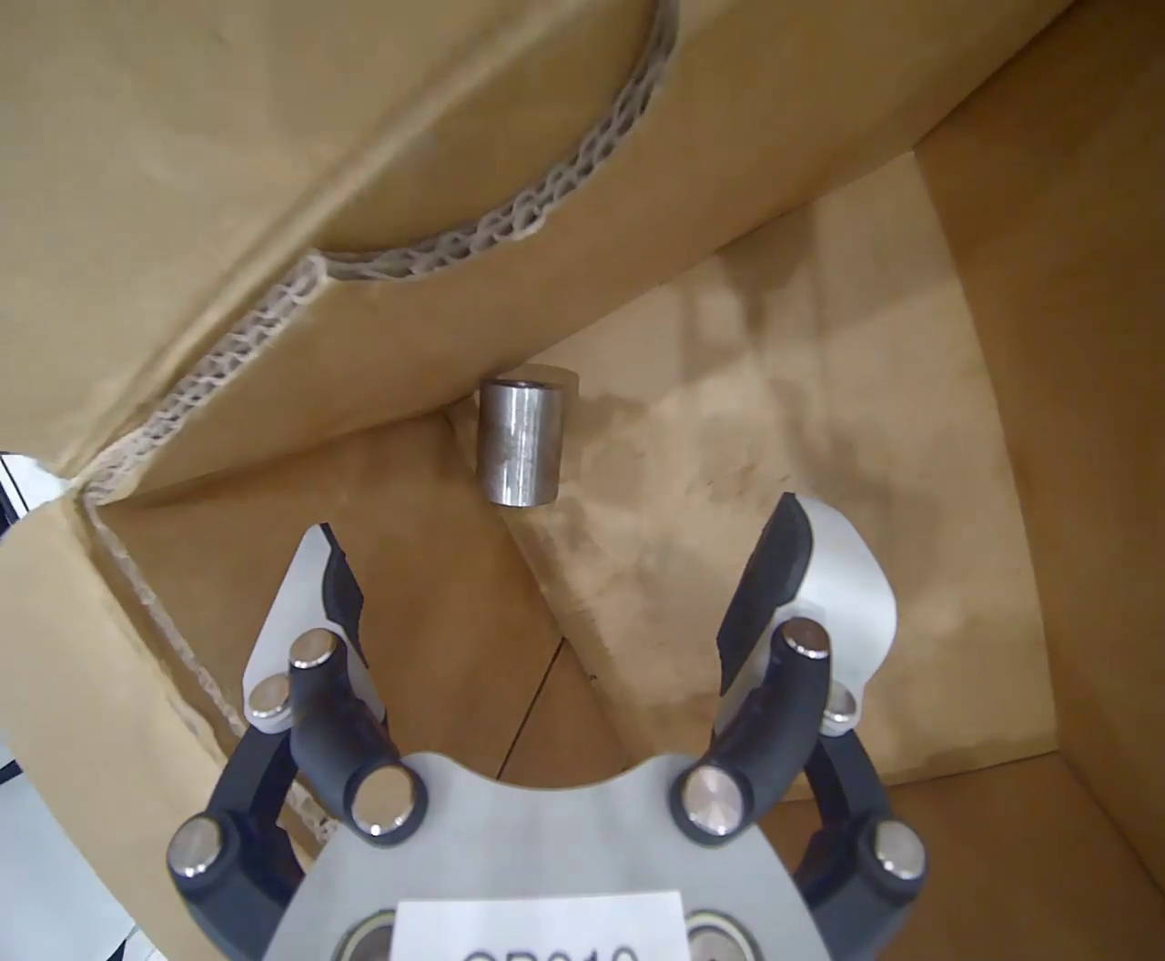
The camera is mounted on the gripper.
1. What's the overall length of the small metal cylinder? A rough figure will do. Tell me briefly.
close to 0.06 meters
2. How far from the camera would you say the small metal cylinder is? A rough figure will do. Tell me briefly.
It's about 0.20 meters away.
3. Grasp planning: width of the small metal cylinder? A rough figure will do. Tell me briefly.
Maybe 0.04 meters.
